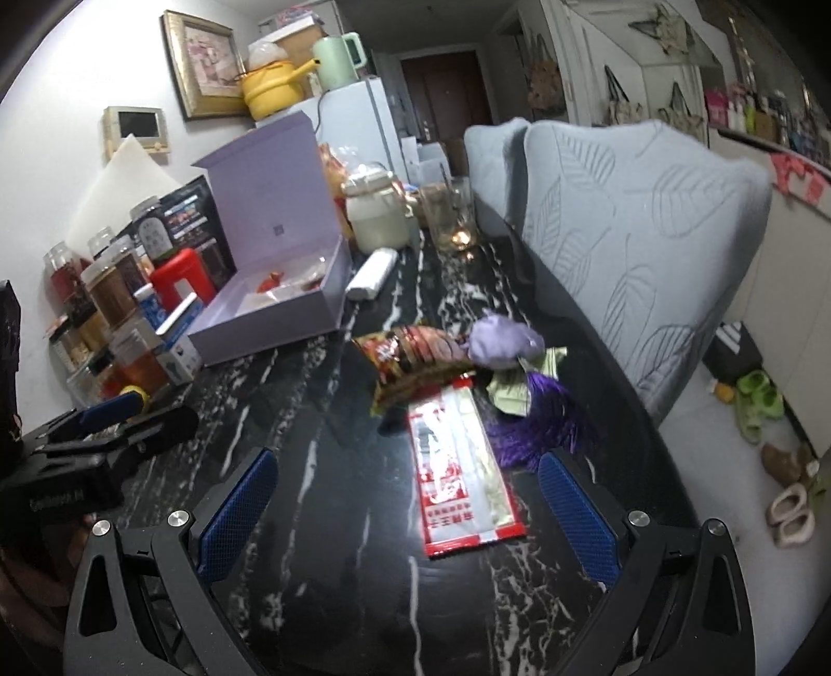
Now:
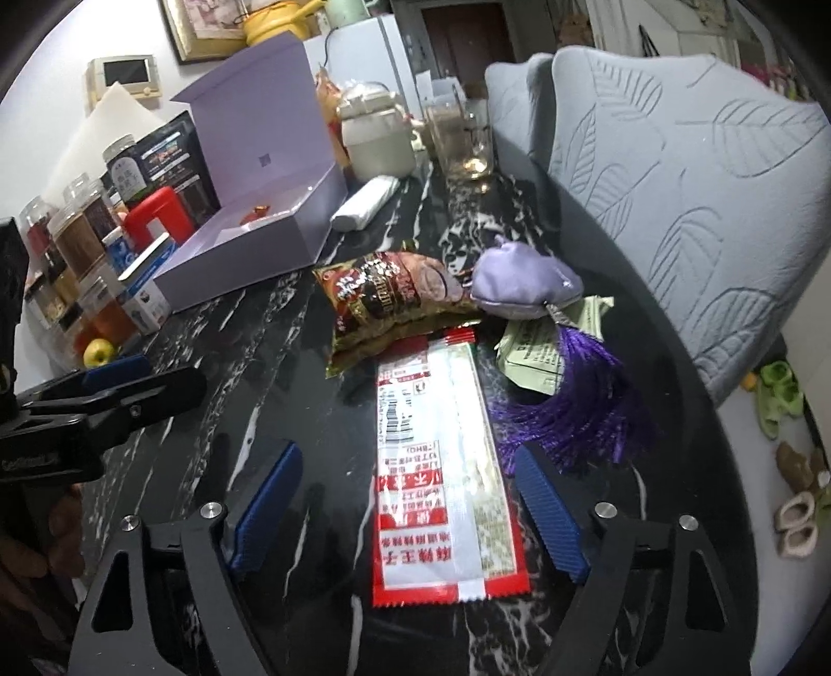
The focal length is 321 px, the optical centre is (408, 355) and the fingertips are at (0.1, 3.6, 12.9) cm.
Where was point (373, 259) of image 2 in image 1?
[401, 333]
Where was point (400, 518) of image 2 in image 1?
[437, 498]
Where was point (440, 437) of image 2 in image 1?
[456, 447]
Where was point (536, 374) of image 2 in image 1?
[515, 403]
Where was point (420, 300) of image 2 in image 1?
[435, 361]
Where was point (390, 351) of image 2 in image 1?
[416, 395]
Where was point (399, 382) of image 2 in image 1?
[424, 416]
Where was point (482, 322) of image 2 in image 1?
[477, 373]
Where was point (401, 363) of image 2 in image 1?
[424, 403]
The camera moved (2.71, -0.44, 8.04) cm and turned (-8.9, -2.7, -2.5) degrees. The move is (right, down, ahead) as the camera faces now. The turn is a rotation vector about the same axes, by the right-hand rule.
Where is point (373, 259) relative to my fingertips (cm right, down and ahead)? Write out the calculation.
Match in image 1: (401, 333)
Lens distortion: small
Without the rotation = (401, 333) rotated by (8.9, 2.7, 2.5) degrees = (418, 282)
Disparity in x = 418 - 373 = 45 px
Pixels from centre = 418 - 408 = 10 px
Depth = (focal length * move right - pixels from centre * move ahead) / disparity = (321 * 2.71 - 10 * 8.04) / 45 = (869.91 - 80.4) / 45 = 789.51 / 45 = 17.5 cm
Right of the camera ≈ -2.0 cm
Down from the camera ≈ -5.4 cm
Offset = (right, down, depth) - fingertips = (-2.0, -5.4, 17.5) - (0.1, 3.6, 12.9) = (-2.1, -9.0, 4.6) cm
Would the fingertips close on that exact spot? no
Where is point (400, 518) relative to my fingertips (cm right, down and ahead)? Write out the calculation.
Match in image 1: (437, 498)
Lens distortion: small
Without the rotation = (437, 498) rotated by (8.9, 2.7, 2.5) degrees = (445, 444)
Disparity in y = 444 - 518 = -74 px
Pixels from centre = 444 - 355 = 89 px
Depth = (focal length * move down - pixels from centre * move ahead) / disparity = (321 * (-0.44) - 89 * 8.04) / (-74) = (-141.24 - 715.56) / (-74) = -856.8 / (-74) = 11.6 cm
Right of the camera ≈ -0.3 cm
Down from the camera ≈ 6.5 cm
Offset = (right, down, depth) - fingertips = (-0.3, 6.5, 11.6) - (0.1, 3.6, 12.9) = (-0.4, 2.9, -1.3) cm
Would the fingertips close on that exact spot? no
